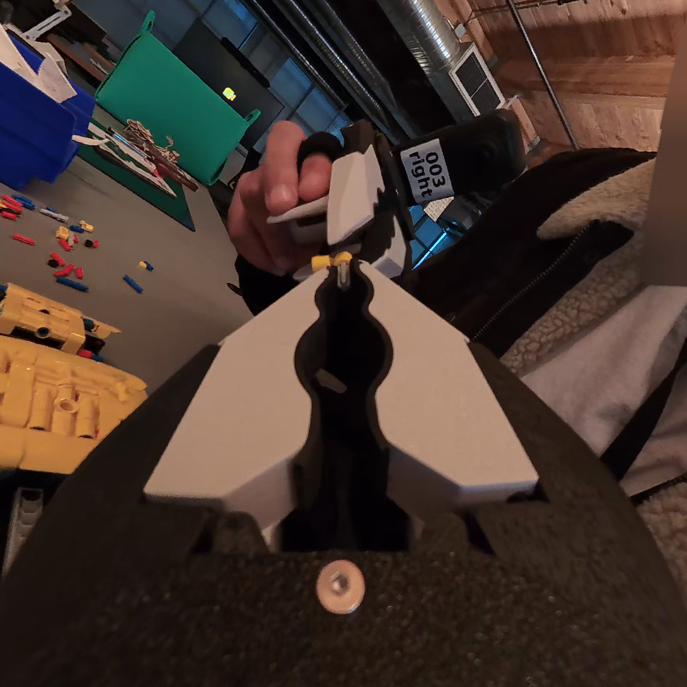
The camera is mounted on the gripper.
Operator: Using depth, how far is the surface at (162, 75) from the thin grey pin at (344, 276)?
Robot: Around 140.0 cm, point to point.
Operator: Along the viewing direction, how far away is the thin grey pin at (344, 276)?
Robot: Approximately 13.3 cm.
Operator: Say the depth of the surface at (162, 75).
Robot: Estimated at 115.4 cm.
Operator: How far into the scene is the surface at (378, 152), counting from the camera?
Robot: Close to 23.2 cm.
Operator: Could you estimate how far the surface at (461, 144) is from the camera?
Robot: It's 24.9 cm away.
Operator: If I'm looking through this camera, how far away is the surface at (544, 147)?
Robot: That's 439.9 cm.
